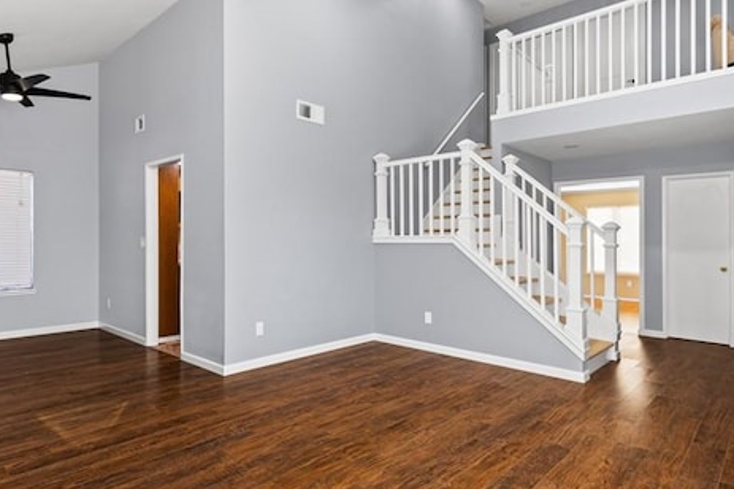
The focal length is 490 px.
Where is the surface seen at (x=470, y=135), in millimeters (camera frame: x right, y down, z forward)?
(1582, -1707, 7831)

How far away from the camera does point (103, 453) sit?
2663mm

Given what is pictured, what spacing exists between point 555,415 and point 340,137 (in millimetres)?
3388

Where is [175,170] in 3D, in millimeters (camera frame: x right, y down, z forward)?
(-2355, -903, 5766)

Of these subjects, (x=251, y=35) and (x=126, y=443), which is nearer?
(x=126, y=443)

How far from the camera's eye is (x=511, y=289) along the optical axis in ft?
15.4

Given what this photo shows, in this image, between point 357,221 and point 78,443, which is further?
point 357,221

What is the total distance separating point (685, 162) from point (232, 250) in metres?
5.51

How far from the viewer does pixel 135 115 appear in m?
5.56

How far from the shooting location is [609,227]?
16.7 feet

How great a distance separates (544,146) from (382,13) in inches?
99.1

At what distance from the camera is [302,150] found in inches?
195

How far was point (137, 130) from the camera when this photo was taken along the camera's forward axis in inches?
218

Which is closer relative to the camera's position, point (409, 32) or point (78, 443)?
point (78, 443)

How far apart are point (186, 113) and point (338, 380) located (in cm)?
298

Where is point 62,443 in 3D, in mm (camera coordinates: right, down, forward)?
(-1816, 1186, 2771)

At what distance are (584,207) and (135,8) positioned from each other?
28.8ft

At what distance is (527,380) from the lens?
4.30 m

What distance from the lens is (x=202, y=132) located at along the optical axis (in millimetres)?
4521

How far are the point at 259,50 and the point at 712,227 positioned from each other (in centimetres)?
558

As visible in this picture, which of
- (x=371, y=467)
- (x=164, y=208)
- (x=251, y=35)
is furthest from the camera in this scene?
(x=164, y=208)

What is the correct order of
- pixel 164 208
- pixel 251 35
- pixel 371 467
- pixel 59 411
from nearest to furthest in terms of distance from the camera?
pixel 371 467 → pixel 59 411 → pixel 251 35 → pixel 164 208

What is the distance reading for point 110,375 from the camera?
4.20 metres
